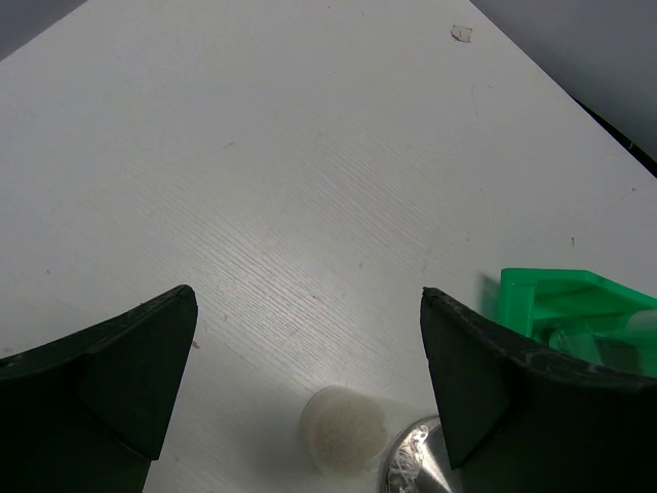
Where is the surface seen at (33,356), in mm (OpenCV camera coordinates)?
(-59, 22, 82)

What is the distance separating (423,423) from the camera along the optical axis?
0.18 metres

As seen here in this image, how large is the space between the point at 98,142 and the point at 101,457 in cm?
29.3

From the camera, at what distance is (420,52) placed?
1.430ft

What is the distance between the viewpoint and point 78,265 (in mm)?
292

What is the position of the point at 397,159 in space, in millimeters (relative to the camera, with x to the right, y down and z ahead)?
(76, -89, 397)

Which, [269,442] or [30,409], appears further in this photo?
[269,442]

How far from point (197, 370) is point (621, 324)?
1.234 feet

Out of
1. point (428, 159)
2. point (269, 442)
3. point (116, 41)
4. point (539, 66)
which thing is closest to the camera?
point (269, 442)

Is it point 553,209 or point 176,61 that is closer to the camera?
point 176,61

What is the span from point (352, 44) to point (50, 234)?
32.7cm

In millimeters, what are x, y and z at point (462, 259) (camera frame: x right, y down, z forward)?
(139, 9, 395)

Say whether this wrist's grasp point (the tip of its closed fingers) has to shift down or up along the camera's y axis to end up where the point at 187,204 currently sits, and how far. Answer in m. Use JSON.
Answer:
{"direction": "up", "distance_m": 0.054}

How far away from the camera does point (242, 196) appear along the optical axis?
341 millimetres

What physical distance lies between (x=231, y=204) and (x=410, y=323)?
0.19m

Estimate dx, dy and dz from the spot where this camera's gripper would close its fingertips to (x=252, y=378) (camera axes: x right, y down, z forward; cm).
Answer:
(-4.8, 8.2, 16.2)

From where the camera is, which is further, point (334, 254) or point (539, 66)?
point (539, 66)

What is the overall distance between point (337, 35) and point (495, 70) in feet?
0.64

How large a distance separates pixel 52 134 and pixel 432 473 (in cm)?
34.3

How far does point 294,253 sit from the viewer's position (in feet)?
1.13

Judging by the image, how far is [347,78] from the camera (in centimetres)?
40.0

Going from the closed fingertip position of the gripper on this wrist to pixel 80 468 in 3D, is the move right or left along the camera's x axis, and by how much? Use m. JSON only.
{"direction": "left", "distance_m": 0.043}

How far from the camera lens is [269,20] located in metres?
0.39

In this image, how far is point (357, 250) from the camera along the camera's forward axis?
1.191ft

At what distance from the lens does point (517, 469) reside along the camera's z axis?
0.08 metres

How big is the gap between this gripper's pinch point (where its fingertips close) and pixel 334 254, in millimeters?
207

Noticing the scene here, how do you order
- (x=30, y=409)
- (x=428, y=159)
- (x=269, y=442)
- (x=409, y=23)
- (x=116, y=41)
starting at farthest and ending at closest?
(x=409, y=23)
(x=428, y=159)
(x=116, y=41)
(x=269, y=442)
(x=30, y=409)
